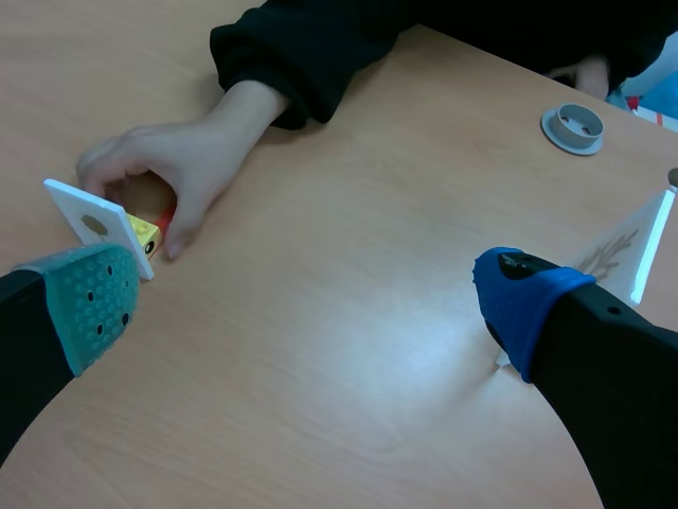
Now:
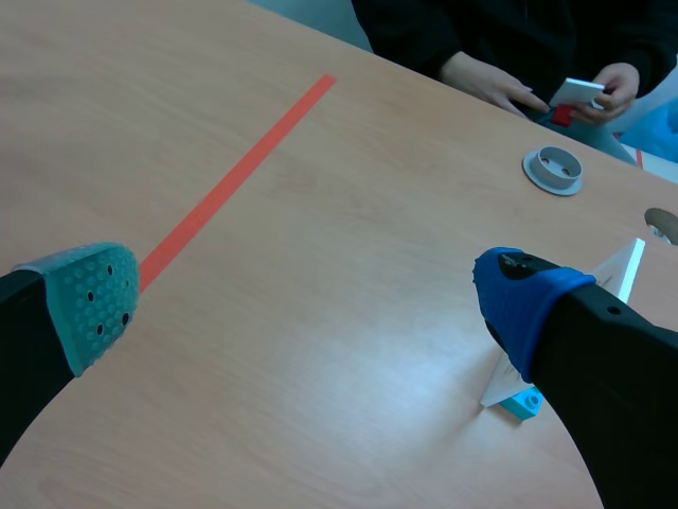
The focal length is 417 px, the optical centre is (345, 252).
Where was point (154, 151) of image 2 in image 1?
[162, 111]
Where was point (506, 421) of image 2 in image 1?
[522, 380]
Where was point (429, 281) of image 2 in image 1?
[444, 242]
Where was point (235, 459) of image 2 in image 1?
[252, 415]
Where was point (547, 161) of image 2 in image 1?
[566, 120]
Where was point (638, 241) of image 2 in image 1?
[667, 192]
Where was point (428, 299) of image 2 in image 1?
[443, 260]
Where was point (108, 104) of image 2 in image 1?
[114, 64]
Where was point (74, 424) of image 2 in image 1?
[94, 380]
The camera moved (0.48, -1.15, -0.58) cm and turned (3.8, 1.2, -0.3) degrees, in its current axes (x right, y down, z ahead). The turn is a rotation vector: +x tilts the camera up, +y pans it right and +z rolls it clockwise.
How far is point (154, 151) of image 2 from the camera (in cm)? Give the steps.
In image 1: (162, 111)
Lens distortion: small
With the camera's turn undone = (162, 111) rotated by (-3.8, -1.2, 0.3) degrees = (156, 139)
Disparity in y = 139 − 151 = -12 px
Pixels from centre = 139 − 252 = -113 px
Depth = (focal length × move down − pixels from centre × move ahead) ÷ disparity = (417 × (-1.15) − (-113) × (-0.58)) ÷ (-12) = (-479.55 − 65.54) ÷ (-12) = -545.09 ÷ (-12) = 45.4 cm
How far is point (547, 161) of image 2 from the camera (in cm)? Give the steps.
In image 1: (566, 120)
Lens distortion: small
With the camera's turn undone = (566, 120) rotated by (-3.8, -1.2, 0.3) degrees = (552, 152)
Disparity in y = 152 − 161 = -9 px, too small to triangulate
Depth ≈ 54.8 cm
